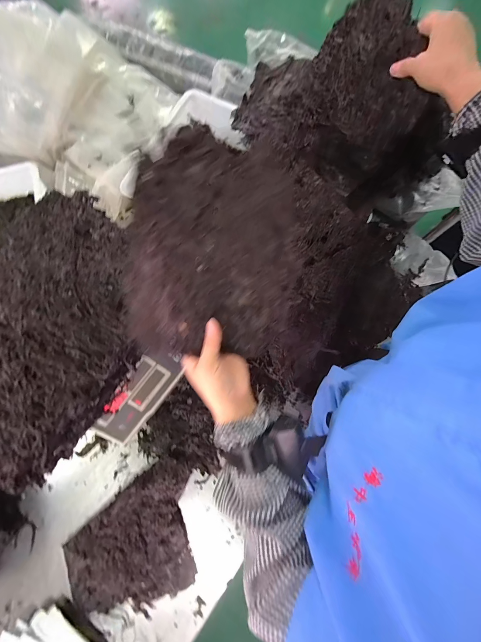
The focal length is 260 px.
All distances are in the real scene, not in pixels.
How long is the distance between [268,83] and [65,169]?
2.312 feet

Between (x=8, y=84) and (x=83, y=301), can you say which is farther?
(x=8, y=84)

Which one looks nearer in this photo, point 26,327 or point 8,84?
point 26,327

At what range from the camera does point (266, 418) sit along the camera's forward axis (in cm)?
31.0

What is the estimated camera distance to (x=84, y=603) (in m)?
0.60

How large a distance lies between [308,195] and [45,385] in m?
0.59

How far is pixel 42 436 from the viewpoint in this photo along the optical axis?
1.214 feet

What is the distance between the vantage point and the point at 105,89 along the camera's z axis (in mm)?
841

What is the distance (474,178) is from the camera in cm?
34.8

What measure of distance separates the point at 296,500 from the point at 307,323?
331 millimetres

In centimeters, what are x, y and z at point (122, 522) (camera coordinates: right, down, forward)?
(-28.3, 48.5, 61.5)

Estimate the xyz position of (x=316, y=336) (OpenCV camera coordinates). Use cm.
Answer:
(16.6, 3.4, 56.1)

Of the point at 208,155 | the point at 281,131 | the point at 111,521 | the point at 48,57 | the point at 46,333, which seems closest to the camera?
the point at 208,155

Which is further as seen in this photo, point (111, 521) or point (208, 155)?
point (111, 521)

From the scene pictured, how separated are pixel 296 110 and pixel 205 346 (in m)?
0.60

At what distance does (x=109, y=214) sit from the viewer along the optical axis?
0.83 metres

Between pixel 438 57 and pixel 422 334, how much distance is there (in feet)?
1.17

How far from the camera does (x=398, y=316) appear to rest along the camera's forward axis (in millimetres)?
628

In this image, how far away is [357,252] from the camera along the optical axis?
544 millimetres

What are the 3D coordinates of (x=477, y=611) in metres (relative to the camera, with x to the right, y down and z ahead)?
(0.125, 0.153, 0.135)

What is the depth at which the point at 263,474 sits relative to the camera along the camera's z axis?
0.982 ft

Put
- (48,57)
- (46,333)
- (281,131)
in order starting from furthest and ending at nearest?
(48,57) → (281,131) → (46,333)

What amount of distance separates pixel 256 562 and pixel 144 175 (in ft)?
1.53
